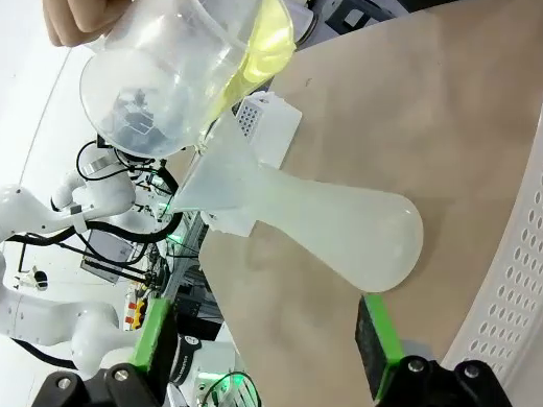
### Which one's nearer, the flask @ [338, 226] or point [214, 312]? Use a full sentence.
The flask @ [338, 226] and point [214, 312] differ in depth, and the closer of them is the flask @ [338, 226].

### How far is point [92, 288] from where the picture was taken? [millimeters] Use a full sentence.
Relative to the camera, point [92, 288] sits at a depth of 3048 millimeters.

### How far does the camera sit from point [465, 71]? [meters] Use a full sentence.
The z-distance from the camera to point [465, 71] is 0.363 meters.

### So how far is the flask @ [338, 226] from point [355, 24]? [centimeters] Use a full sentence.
Taking depth into account, the flask @ [338, 226] and point [355, 24] are 215.7 centimeters apart.

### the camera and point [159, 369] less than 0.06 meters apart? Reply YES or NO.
NO

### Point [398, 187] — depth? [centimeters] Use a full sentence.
The estimated depth of point [398, 187] from the camera is 40.6 centimeters.

